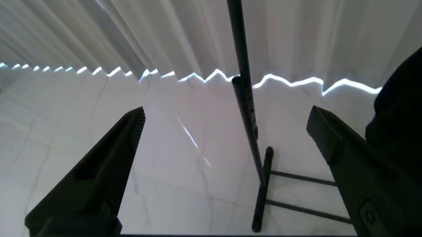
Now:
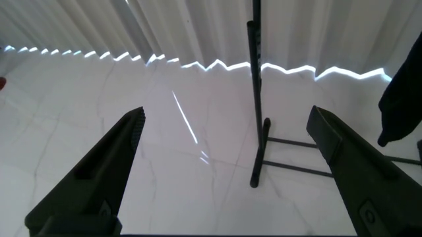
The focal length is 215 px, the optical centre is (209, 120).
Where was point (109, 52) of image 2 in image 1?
[101, 68]
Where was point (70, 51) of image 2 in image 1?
[61, 67]
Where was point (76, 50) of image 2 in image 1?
[68, 66]
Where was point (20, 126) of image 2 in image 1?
[11, 153]
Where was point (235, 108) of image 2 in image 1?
[234, 133]
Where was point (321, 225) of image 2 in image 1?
out of view
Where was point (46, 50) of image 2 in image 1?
[38, 67]
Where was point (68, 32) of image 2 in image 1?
[56, 49]
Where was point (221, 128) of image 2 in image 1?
[219, 158]
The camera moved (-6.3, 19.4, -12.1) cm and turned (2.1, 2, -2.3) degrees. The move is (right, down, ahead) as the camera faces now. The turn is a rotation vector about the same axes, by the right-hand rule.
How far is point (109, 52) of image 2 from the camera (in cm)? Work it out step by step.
Match in image 1: (101, 68)
Lens distortion: small
Corrected for the turn = (101, 68) rotated by (-2.1, -2, 2.3) degrees = (94, 71)
Disparity in y = 71 - 52 = 19 px
Pixels from centre = 71 - 120 = -49 px
Depth = (focal length × move down - pixels from centre × move ahead) / disparity = (215 × 19.4 - (-49) × (-12.1)) / 19 = (4171 - 592.9) / 19 = 3578.1 / 19 = 188.3 cm
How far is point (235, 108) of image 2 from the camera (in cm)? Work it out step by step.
Match in image 1: (234, 133)
Lens distortion: small
Corrected for the turn = (234, 133) rotated by (-2.1, -2, 2.3) degrees = (226, 142)
Disparity in y = 142 - 108 = 34 px
Pixels from centre = 142 - 120 = 22 px
Depth = (focal length × move down - pixels from centre × move ahead) / disparity = (215 × 19.4 - 22 × (-12.1)) / 34 = (4171 - (-266.2)) / 34 = 4437.2 / 34 = 130.5 cm
